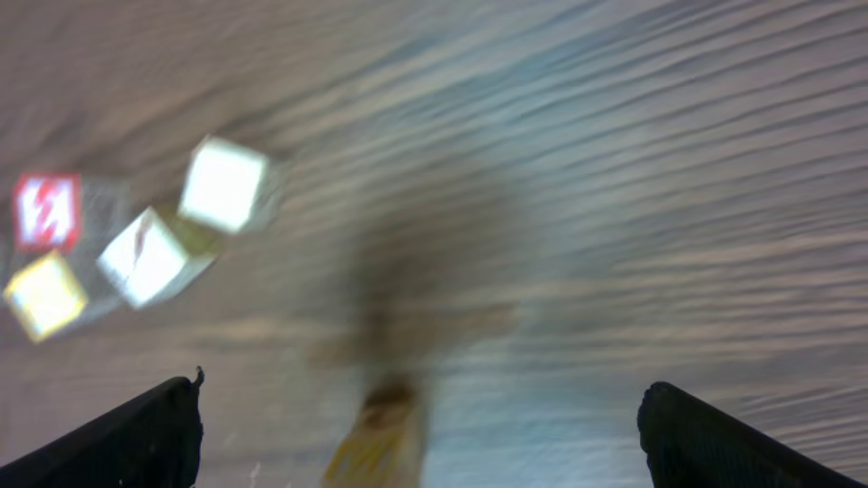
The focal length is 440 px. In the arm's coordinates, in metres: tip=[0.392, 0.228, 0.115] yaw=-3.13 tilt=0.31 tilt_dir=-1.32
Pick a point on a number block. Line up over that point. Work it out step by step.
Number block: pixel (46, 195)
Where the gripper would land: (450, 282)
Gap right in the image: about -0.184 m
Gap up in the image: about 0.042 m
Image right, in the arm's axes = (cos(yaw), sin(yaw)) = (cos(-3.13), sin(-3.13)) = (-1.000, -0.012)
Image up, in the arm's axes = (-sin(yaw), cos(yaw)) = (0.012, -1.000)
Move = gap right * image right + gap up * image up = -0.184 * (-1.000, -0.012) + 0.042 * (0.012, -1.000) = (0.185, -0.040) m
Goal = tip + move = (0.392, 0.228) + (0.185, -0.040) = (0.577, 0.188) m
Length of the move = sqrt(0.185^2 + (-0.040)^2) = 0.189 m
Lined up to begin with (within 0.02 m)? 0.189 >= 0.02, so no
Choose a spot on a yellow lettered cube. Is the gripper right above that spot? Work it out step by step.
Yellow lettered cube: pixel (44, 293)
Where the gripper would land: (450, 282)
Gap right in the image: about -0.190 m
Gap up in the image: about -0.004 m
Image right, in the arm's axes = (cos(yaw), sin(yaw)) = (cos(-3.13), sin(-3.13)) = (-1.000, -0.012)
Image up, in the arm's axes = (-sin(yaw), cos(yaw)) = (0.012, -1.000)
Move = gap right * image right + gap up * image up = -0.190 * (-1.000, -0.012) + (-0.004) * (0.012, -1.000) = (0.190, 0.006) m
Goal = tip + move = (0.392, 0.228) + (0.190, 0.006) = (0.582, 0.234) m
Length of the move = sqrt(0.190^2 + 0.006^2) = 0.190 m
Lined up (within 0.02 m)? 0.190 >= 0.02, so no
